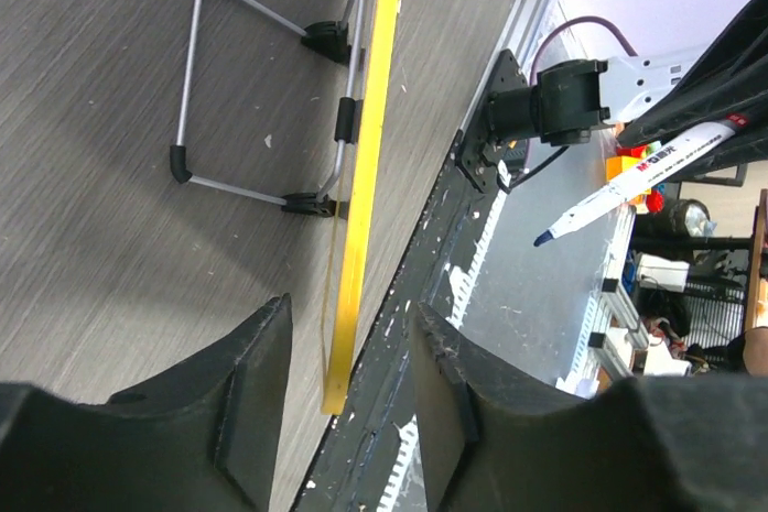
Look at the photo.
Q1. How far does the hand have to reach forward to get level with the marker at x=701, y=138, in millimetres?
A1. about 57 mm

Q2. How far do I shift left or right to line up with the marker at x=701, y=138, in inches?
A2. 5.0 in to the right

